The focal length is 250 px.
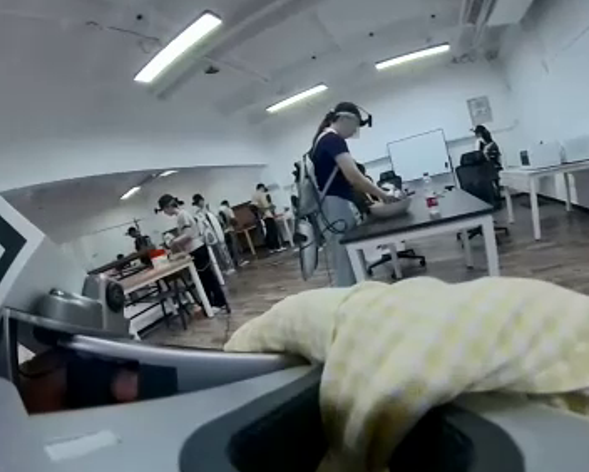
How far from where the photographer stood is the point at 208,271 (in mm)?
3248

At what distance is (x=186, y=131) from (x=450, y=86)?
493.1 cm

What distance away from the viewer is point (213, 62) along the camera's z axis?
10.767ft

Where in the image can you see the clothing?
[499, 335]

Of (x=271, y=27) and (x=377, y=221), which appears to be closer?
(x=377, y=221)

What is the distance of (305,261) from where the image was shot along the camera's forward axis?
1.664 meters

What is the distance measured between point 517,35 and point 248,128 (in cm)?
541.1

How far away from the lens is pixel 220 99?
4665 millimetres

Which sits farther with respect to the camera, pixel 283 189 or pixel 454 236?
pixel 283 189

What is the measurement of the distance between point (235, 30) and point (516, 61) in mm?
4261

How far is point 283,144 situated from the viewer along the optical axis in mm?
5525

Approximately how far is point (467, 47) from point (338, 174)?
14.096ft

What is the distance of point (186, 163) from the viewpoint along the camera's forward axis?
4.414 m

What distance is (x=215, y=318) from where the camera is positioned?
9.080 ft

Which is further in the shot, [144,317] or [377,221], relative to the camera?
[144,317]

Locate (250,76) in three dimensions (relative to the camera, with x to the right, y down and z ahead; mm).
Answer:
(-830, -2619, 3924)

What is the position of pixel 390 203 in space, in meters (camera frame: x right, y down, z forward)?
(0.566, -0.201, 1.427)

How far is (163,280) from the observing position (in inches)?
122.69
